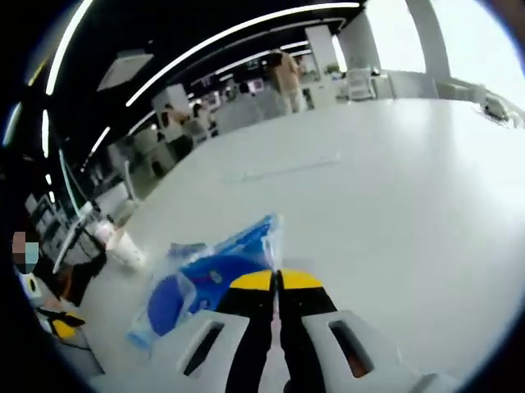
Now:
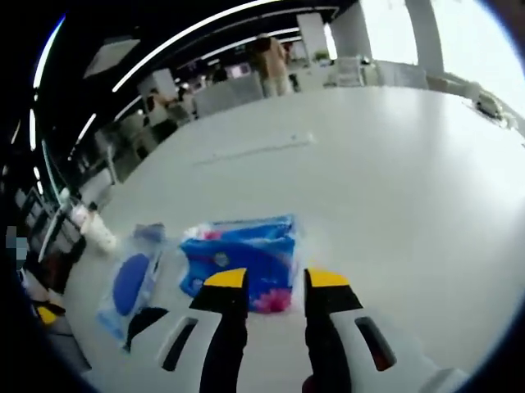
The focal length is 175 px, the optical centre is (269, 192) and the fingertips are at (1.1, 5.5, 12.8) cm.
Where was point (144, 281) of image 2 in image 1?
[186, 302]
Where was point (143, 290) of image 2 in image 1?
[184, 311]
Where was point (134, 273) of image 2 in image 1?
[173, 293]
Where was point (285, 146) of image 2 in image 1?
[313, 165]
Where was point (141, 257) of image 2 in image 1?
[181, 277]
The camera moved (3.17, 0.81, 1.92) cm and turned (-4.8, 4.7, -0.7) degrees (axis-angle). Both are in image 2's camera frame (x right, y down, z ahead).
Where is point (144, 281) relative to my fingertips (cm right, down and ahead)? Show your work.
Same point in image 1: (186, 302)
Lens distortion: too large to triangulate
Estimated depth ≈ 16.8 cm
Right of the camera ≈ -16.9 cm
Down from the camera ≈ 12.2 cm
Offset = (right, down, depth) - fingertips = (-16.9, 12.2, 16.8) - (1.1, 5.5, 12.8) = (-18.0, 6.7, 4.0) cm
If I closed now, would that point be between the fingertips? no
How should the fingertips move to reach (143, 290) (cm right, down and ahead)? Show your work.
Same point in image 1: (184, 311)
Lens distortion: too large to triangulate
Estimated depth ≈ 15.9 cm
Right of the camera ≈ -16.9 cm
Down from the camera ≈ 13.2 cm
Offset = (right, down, depth) - fingertips = (-16.9, 13.2, 15.9) - (1.1, 5.5, 12.8) = (-18.0, 7.7, 3.1) cm
If I closed now, would that point be between the fingertips? no
